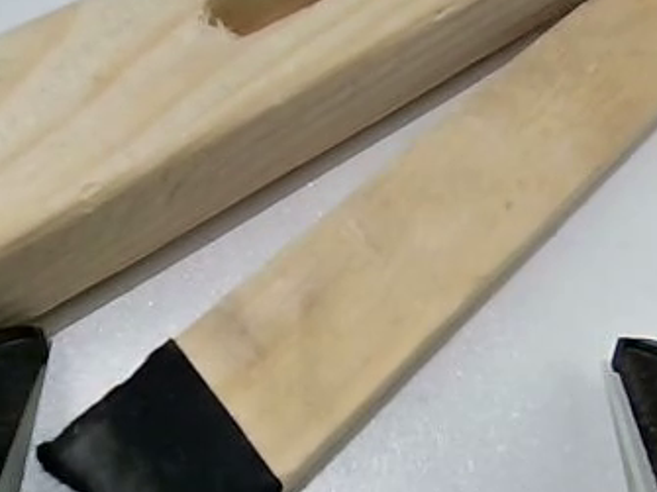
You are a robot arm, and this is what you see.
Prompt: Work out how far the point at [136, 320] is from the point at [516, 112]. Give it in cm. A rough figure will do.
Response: Roughly 8 centimetres.

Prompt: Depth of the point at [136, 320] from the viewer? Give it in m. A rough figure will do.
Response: It's roughly 0.10 metres from the lens.

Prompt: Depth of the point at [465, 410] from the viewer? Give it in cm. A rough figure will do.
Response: Around 10 centimetres.

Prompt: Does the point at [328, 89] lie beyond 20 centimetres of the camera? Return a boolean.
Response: False

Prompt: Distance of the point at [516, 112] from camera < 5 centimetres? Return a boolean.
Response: False

